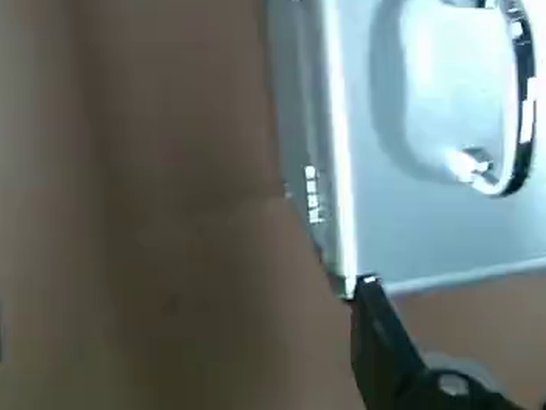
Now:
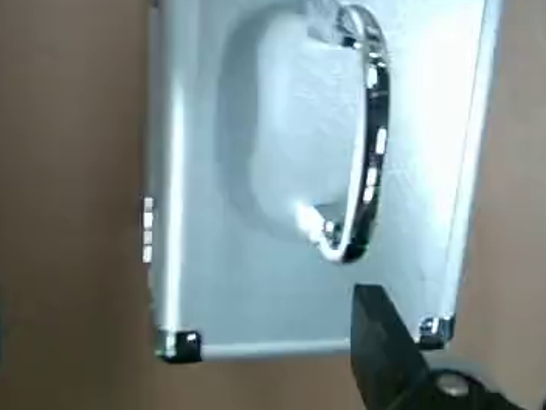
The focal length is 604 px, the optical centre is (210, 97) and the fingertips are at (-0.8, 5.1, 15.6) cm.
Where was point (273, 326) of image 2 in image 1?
[439, 261]
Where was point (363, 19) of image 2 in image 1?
out of view
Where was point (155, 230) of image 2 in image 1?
[322, 193]
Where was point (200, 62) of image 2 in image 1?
[348, 41]
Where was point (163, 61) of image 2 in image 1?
[317, 45]
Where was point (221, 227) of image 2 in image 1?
[384, 181]
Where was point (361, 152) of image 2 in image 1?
[515, 97]
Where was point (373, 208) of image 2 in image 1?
[531, 146]
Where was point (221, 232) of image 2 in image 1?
[384, 185]
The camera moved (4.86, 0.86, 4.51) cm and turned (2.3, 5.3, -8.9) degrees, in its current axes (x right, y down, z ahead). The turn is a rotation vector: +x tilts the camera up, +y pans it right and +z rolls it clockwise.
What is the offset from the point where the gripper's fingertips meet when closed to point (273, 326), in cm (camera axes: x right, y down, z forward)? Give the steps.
Match in image 1: (439, 261)
Lens distortion: small
Corrected for the turn = (439, 261) rotated by (-2.3, -5.3, 8.9) degrees = (351, 311)
Parallax in x = 351 - 273 = 78 px
Pixels from centre = 351 - 210 = 141 px
Depth = (focal length * move right - pixels from centre * move ahead) / parallax = (604 * 4.86 - 141 * 4.51) / 78 = (2935.44 - 635.91) / 78 = 2299.53 / 78 = 29.5 cm
Right of the camera = (x - centre x) * depth / focal length = (273 - 210) * 29.5 / 604 = 3.1 cm
Down from the camera = (y - centre y) * depth / focal length = (326 - 97) * 29.5 / 604 = 11.2 cm
Offset = (right, down, depth) - fingertips = (3.1, 11.2, 29.5) - (-0.8, 5.1, 15.6) = (3.9, 6.1, 13.9) cm
Between the fingers? no
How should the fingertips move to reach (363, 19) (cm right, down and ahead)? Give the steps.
Match in image 1: out of view, so can't triangulate
Depth by eye ≈ 24.2 cm
Right of the camera = (x - centre x) * depth / focal length = (363 - 210) * 24.2 / 604 = 6.1 cm
Down from the camera = (y - centre y) * depth / focal length = (19 - 97) * 24.2 / 604 = -3.1 cm
Offset = (right, down, depth) - fingertips = (6.1, -3.1, 24.2) - (-0.8, 5.1, 15.6) = (6.9, -8.2, 8.6) cm
Between the fingers? no
